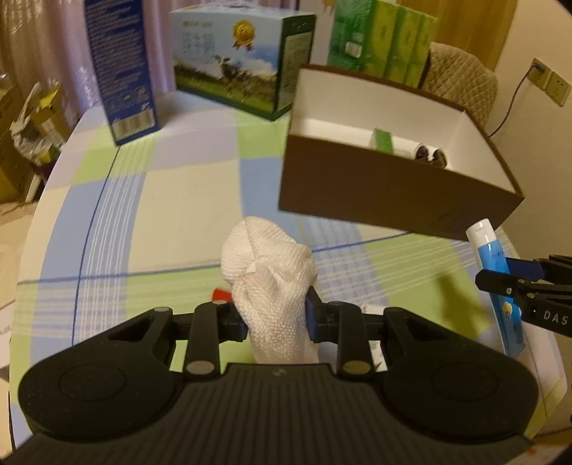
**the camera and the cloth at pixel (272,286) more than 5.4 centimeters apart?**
Yes

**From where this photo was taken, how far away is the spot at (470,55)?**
52.3 centimeters

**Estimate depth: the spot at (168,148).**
40.4 centimeters

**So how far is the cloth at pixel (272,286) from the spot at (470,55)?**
89.4 centimeters

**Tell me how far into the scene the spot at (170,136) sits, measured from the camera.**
42.6 centimeters

